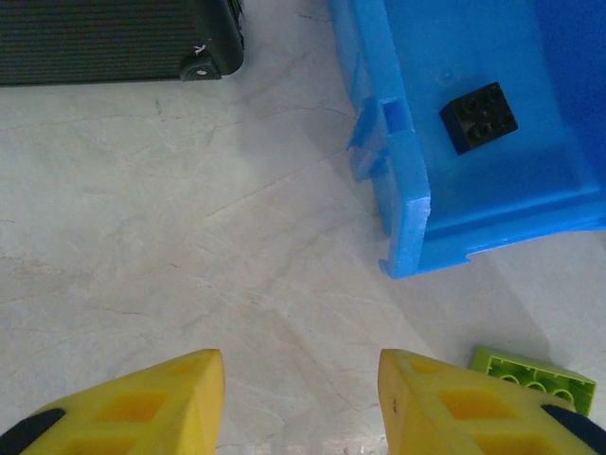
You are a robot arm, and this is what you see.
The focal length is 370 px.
Prompt: If I drag the black briefcase straight away from the black lego @ (478, 115), which way does it move in the image, right or left?
Response: left

Prompt: Imagine looking back at the camera from the far side of the scene. Would the black briefcase be on your left or right compared to the black lego @ (478, 115)?
Response: right

Prompt: Which side of the frame, left or right, holds the green lego @ (536, 374)?
Response: right

Prompt: Suppose the picture is rotated 270 degrees counterclockwise. Is the green lego @ (536, 374) then in the top or bottom half?
Response: bottom

